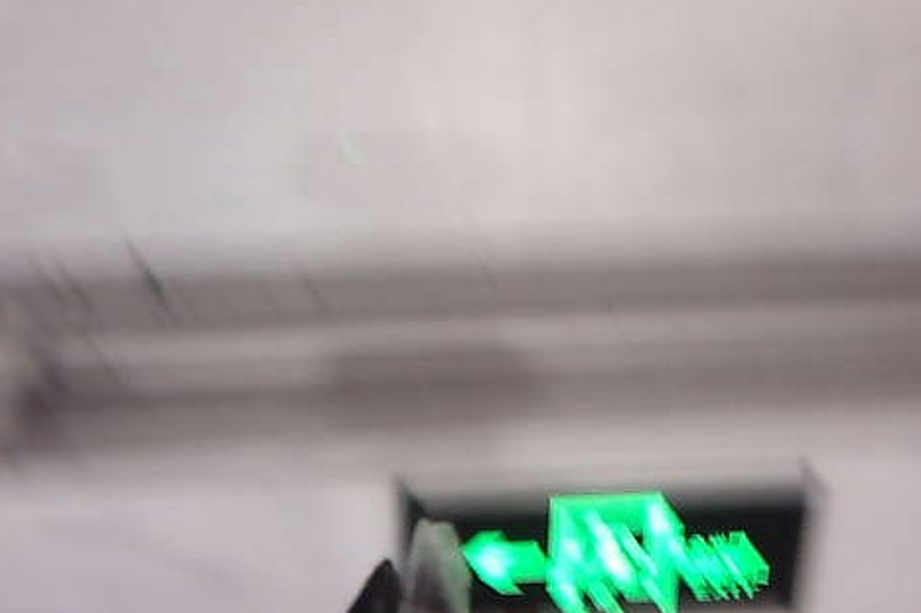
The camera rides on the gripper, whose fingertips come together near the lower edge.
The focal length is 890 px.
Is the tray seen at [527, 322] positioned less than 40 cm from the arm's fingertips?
Yes.
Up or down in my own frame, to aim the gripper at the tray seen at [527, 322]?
Down.
